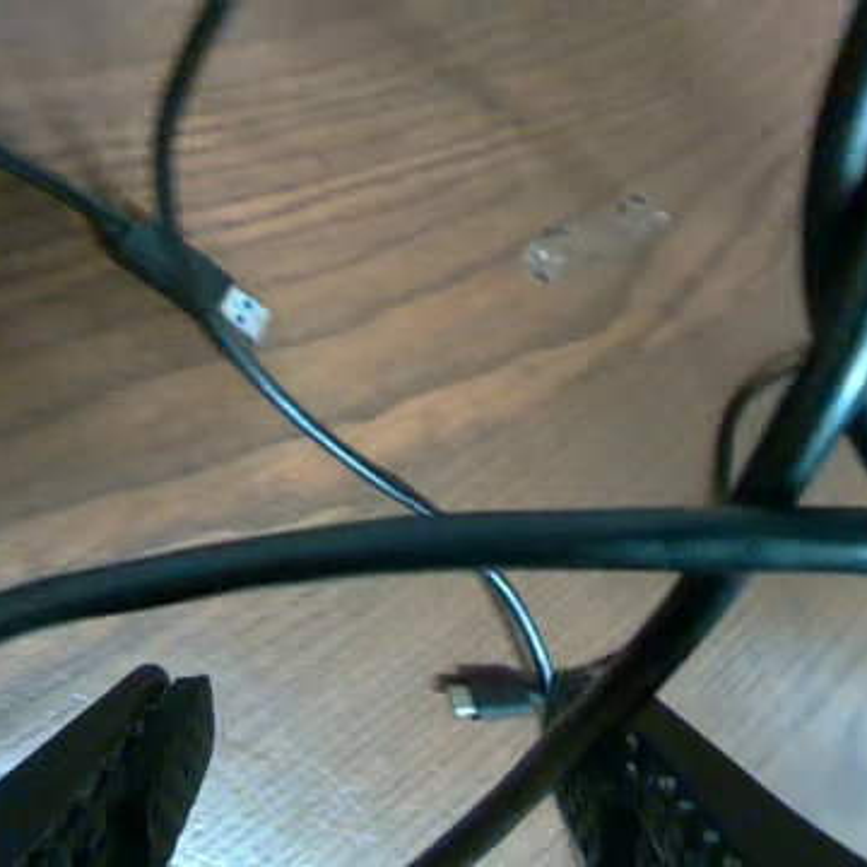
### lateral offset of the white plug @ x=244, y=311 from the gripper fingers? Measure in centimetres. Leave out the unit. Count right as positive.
-3.5

